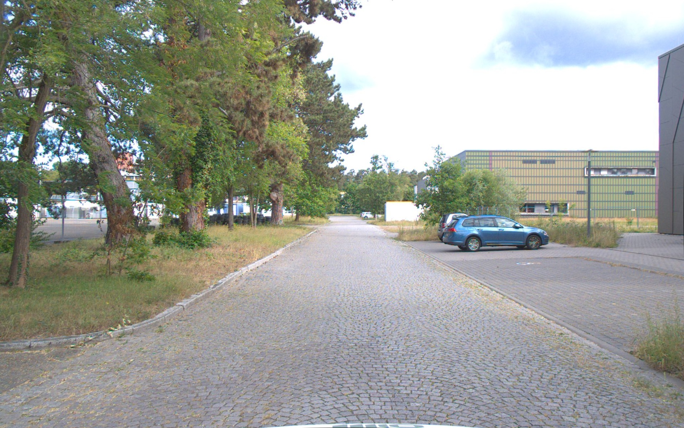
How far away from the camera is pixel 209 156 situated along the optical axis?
1904cm

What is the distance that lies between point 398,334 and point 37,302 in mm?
5453

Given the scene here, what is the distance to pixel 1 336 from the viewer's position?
6813mm

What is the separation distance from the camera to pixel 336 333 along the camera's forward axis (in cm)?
749

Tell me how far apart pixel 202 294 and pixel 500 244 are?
16626 millimetres

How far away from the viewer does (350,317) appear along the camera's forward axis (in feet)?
28.4

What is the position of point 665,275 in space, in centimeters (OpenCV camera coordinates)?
(798, 155, 1444)

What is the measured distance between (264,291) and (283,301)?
5.02 ft

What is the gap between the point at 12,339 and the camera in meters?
6.86

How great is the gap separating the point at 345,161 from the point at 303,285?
37114 millimetres

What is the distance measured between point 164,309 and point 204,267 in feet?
16.1

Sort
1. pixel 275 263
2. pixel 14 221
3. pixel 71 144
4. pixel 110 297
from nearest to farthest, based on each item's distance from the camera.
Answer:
pixel 71 144 < pixel 110 297 < pixel 14 221 < pixel 275 263

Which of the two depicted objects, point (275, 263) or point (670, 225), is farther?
point (670, 225)

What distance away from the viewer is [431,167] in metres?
36.9

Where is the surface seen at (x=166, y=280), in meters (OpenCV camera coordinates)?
(-3.64, 1.33, 11.58)

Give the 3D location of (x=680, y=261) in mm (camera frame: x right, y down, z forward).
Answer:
(10009, 1457, 17265)

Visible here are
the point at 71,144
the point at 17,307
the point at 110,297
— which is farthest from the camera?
the point at 110,297

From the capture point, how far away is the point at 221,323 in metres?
8.39

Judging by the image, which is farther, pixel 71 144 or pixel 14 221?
pixel 14 221

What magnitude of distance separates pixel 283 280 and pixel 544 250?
44.0 ft

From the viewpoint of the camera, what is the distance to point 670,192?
32499 mm

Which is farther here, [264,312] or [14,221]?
[14,221]

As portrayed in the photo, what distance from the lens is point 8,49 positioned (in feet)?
25.0
